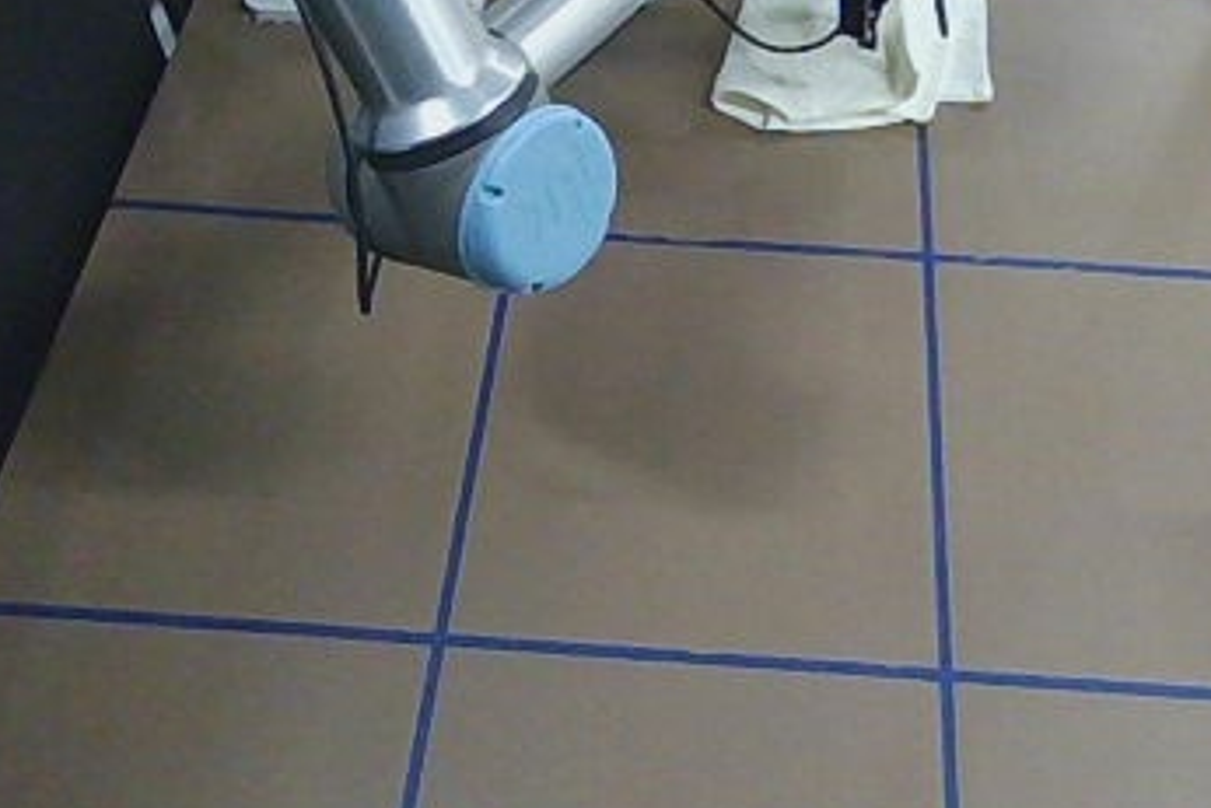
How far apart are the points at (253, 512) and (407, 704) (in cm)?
21.9
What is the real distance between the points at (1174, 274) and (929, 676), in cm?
47.2
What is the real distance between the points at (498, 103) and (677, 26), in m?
0.69
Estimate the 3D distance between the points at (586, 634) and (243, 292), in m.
0.47
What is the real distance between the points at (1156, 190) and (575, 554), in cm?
67.8
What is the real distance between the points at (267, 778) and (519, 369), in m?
0.39
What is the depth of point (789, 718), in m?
0.98
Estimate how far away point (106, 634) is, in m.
1.02
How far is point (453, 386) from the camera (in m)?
1.15
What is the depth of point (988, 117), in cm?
134.2
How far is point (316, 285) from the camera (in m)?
1.22
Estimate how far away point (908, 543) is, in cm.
106.7
